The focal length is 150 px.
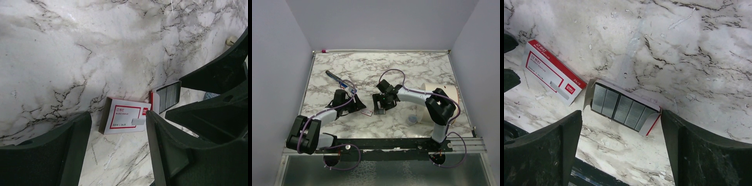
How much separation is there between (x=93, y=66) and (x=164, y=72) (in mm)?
122

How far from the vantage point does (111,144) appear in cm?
18.5

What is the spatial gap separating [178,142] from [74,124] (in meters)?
0.070

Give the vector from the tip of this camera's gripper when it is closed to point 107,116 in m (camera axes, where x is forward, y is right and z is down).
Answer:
(0.009, -0.011, 0.004)

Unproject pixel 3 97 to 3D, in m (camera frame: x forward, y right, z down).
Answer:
(0.102, -0.082, 0.002)

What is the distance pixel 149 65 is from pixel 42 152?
165 mm

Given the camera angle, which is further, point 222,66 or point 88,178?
point 222,66

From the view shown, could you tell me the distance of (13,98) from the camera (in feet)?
0.346

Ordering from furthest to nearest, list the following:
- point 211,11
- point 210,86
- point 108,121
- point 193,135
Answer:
point 193,135
point 211,11
point 210,86
point 108,121

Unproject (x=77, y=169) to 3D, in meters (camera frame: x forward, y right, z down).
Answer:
(0.106, -0.034, 0.052)

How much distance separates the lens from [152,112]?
137 mm

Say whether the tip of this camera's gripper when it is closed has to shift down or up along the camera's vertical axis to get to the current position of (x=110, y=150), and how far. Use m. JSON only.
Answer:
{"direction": "down", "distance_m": 0.050}

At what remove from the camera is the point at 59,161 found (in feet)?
0.255

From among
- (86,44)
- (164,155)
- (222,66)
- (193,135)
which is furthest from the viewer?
(193,135)

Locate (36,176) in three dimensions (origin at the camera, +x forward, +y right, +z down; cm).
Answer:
(6.1, -3.6, 3.3)

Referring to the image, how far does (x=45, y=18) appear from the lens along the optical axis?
107 mm

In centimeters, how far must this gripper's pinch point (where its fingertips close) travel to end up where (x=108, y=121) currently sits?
1.6

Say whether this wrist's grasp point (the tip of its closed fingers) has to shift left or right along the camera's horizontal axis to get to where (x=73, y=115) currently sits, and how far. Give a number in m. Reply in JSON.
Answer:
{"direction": "left", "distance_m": 0.041}

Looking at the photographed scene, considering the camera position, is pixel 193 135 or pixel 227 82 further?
pixel 193 135

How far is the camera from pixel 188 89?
0.974ft

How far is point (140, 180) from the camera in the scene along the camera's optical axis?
255 mm

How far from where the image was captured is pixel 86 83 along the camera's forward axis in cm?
14.2

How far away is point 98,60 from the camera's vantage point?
0.145m

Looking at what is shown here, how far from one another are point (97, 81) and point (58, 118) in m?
0.050

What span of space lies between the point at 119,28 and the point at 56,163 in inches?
5.16

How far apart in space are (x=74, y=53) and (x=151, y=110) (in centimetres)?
13.0

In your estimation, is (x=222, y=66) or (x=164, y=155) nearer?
(x=164, y=155)
